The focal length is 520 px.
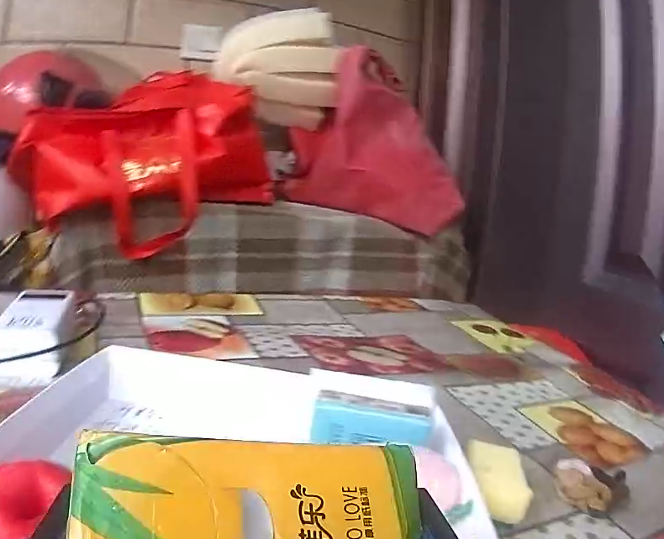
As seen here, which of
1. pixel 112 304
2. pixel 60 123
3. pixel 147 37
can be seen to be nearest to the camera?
pixel 112 304

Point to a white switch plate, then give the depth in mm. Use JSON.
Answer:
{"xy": [202, 42], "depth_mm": 1066}

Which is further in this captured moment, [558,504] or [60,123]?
[60,123]

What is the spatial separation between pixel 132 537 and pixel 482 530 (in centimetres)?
19.4

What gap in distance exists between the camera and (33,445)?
249 mm

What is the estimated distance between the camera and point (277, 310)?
2.235ft

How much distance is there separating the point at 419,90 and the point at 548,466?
0.963m

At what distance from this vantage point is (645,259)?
2.749 feet

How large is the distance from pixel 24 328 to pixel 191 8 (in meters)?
0.928

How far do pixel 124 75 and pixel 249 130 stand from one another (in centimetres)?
28.9

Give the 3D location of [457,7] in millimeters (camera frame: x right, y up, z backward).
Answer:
(294, 586, -1025)

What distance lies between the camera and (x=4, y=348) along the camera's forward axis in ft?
1.202

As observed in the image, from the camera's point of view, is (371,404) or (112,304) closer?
(371,404)

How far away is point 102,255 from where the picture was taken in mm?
745

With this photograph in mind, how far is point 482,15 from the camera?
3.256 feet

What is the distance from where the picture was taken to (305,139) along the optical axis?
3.237 ft

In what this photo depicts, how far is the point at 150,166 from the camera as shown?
2.410ft

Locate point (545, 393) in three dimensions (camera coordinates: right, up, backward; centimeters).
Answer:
(23.8, -12.4, -52.5)
